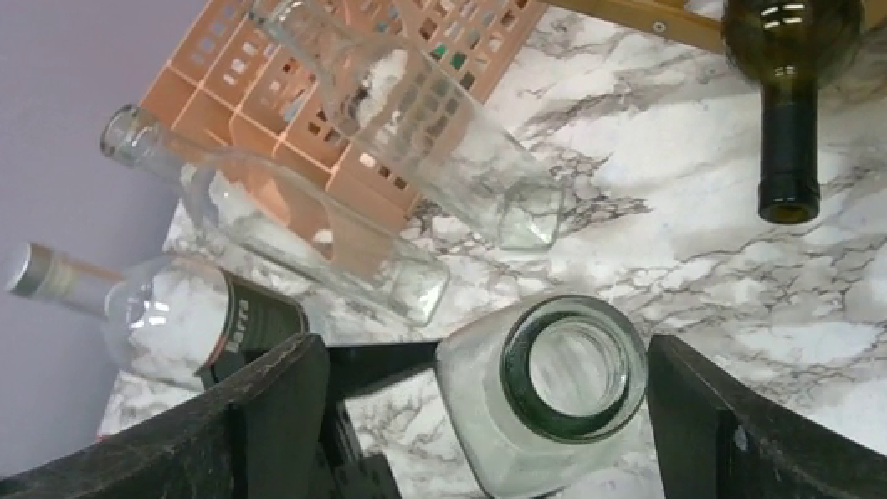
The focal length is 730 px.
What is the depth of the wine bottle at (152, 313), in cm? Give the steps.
Actual size ≈ 8.4 cm
Edge pixels: (132, 373), (172, 255)
Size in the image = √((172 − 132)² + (373 − 255)²) = 125 px
Distance from the camera = focal length × actual size ÷ size in the image = 730 × 8.4 ÷ 125 = 49.1 cm
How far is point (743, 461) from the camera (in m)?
0.09
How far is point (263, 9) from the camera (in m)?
0.34
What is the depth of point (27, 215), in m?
0.70
